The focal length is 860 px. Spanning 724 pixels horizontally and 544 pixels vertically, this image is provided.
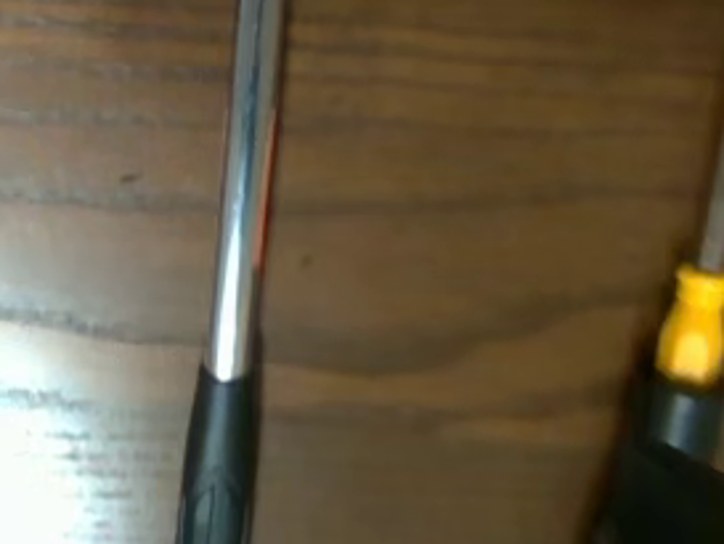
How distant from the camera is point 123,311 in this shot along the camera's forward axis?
18.1 centimetres

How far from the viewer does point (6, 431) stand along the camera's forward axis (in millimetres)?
184

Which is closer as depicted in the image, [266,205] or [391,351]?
[266,205]

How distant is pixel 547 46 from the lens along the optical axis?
0.18 meters

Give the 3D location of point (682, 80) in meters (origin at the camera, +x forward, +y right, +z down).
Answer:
(0.191, 0.065, -0.040)

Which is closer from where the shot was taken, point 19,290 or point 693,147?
point 19,290

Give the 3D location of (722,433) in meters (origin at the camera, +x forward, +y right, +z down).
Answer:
(0.224, 0.082, 0.037)

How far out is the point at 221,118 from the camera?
0.17 metres

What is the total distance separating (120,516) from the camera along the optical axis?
0.648ft

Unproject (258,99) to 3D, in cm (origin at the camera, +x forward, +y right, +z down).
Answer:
(16.6, -2.0, -3.4)

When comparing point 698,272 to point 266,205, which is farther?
point 698,272

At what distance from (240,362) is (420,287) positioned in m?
0.04

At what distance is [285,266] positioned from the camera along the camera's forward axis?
7.28 inches

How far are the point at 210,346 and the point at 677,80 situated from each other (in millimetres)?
111

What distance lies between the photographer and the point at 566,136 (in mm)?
189

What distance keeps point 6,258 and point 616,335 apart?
5.34 inches

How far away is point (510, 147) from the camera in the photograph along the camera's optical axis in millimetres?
187

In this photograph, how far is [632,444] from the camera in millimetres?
211

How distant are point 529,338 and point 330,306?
46 mm

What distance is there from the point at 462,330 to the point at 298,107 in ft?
0.21

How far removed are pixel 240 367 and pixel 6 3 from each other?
0.09 m
